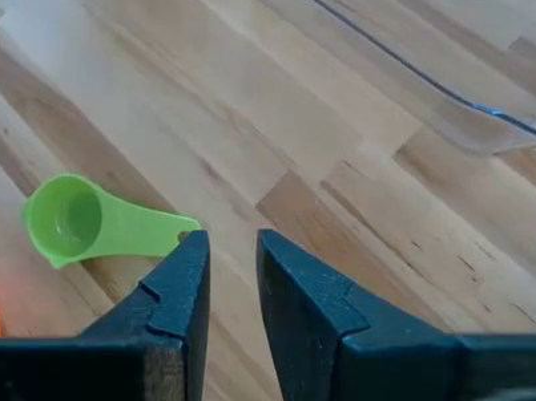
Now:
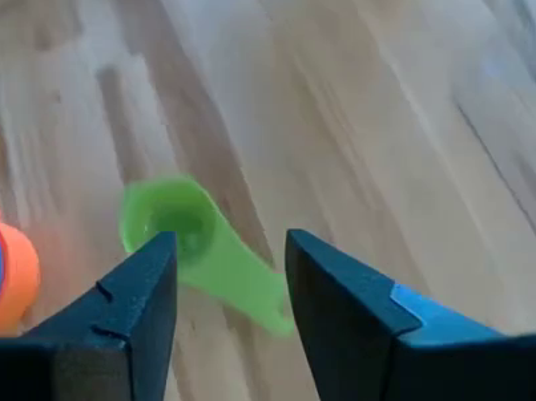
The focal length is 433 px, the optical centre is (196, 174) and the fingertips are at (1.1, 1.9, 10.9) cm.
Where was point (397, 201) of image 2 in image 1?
[240, 102]
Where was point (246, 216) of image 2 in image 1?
[132, 178]
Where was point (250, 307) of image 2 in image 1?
[161, 249]
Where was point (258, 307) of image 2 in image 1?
[166, 247]
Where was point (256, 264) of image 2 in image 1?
[156, 216]
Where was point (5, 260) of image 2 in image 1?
out of view
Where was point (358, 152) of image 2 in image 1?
[194, 78]
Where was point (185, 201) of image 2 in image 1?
[75, 191]
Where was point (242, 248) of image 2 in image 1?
[140, 210]
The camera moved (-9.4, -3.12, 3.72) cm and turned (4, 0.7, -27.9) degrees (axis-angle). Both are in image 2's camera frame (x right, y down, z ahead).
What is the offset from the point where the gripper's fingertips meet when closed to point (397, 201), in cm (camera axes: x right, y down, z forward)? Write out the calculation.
In image 1: (240, 102)
Lens distortion: small
With the camera's turn undone = (240, 102) rotated by (-4, -0.7, 27.9) degrees = (256, 159)
Shift in x = 256 - 397 = -141 px
Pixels from centre = 256 - 196 = 60 px
Depth = (focal length × move right - pixels from centre × move ahead) / shift = (433 × (-9.4) - 60 × 3.72) / (-141) = (-4070.2 - 223.2) / (-141) = -4293.4 / (-141) = 30.4 cm
Right of the camera = (x - centre x) × depth / focal length = (397 - 196) × 30.4 / 433 = 14.1 cm
Down from the camera = (y - centre y) × depth / focal length = (201 - 174) × 30.4 / 433 = 1.9 cm
From the fingertips = (right, down, depth) - fingertips = (14.1, 1.9, 30.4) - (1.1, 1.9, 10.9) = (13.0, 0.0, 19.5) cm
Is that point where the fingertips would close? no
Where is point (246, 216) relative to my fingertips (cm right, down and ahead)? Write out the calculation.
In image 1: (132, 178)
Lens distortion: small
With the camera's turn undone = (132, 178) rotated by (-4, -0.7, 27.9) degrees = (125, 175)
Shift in x = 125 - 246 = -121 px
Pixels from centre = 125 - 196 = -71 px
Depth = (focal length × move right - pixels from centre × move ahead) / shift = (433 × (-9.4) - (-71) × 3.72) / (-121) = (-4070.2 - (-264.12)) / (-121) = -3806.08 / (-121) = 31.5 cm
Right of the camera = (x - centre x) × depth / focal length = (246 - 196) × 31.5 / 433 = 3.6 cm
Down from the camera = (y - centre y) × depth / focal length = (216 - 174) × 31.5 / 433 = 3.1 cm
From the fingertips = (right, down, depth) - fingertips = (3.6, 3.1, 31.5) - (1.1, 1.9, 10.9) = (2.5, 1.2, 20.6) cm
Is that point where the fingertips would close? no
